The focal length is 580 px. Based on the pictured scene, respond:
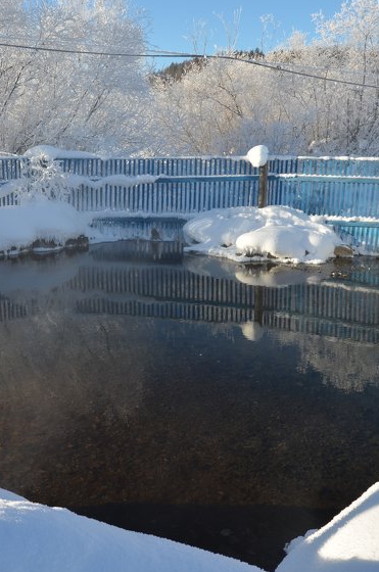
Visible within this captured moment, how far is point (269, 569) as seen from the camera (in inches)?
126

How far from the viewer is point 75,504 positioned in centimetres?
363

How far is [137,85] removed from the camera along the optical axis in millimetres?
18322

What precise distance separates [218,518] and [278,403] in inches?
65.9

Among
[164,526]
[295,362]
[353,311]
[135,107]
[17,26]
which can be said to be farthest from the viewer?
[135,107]

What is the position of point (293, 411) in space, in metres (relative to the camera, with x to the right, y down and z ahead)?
(0.87, 1.04, 5.01)

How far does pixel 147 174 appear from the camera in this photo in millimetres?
13059

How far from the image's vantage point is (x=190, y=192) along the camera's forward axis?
1306cm

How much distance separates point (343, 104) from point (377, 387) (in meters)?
16.6

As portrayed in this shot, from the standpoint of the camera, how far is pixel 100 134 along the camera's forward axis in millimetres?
18190

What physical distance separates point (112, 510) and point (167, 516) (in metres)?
0.33

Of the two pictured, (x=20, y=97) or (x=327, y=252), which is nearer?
(x=327, y=252)

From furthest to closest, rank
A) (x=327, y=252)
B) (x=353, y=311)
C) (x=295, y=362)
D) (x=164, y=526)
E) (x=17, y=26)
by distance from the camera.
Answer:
(x=17, y=26), (x=327, y=252), (x=353, y=311), (x=295, y=362), (x=164, y=526)

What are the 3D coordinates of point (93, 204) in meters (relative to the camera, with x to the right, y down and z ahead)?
(-2.19, -1.85, 13.06)

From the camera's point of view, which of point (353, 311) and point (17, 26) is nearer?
point (353, 311)

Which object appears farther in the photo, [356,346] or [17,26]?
[17,26]

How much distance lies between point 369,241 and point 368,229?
0.25 metres

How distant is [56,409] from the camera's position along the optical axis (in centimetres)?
481

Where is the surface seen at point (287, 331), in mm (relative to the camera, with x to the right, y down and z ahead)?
(1166, 535, 7060)

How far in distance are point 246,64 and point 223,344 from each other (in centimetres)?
1791

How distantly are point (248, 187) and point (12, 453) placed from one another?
9.78 m

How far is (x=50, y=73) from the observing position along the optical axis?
651 inches

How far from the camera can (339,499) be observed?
383cm
